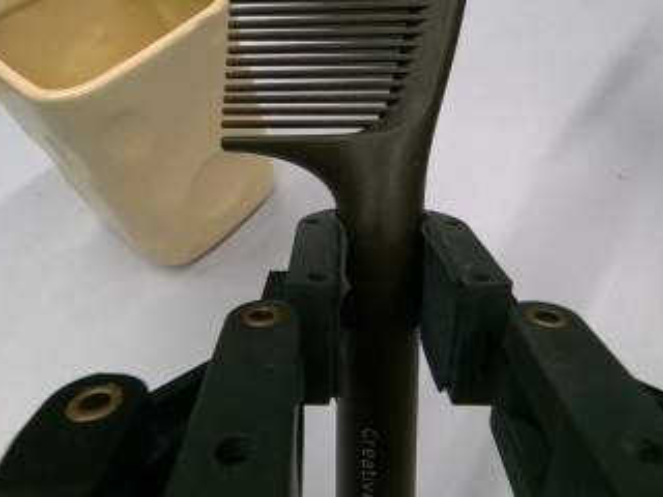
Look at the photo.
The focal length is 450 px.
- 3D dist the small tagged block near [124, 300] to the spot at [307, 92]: can't see any small tagged block
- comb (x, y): [380, 168]
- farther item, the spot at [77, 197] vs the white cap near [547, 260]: not in frame
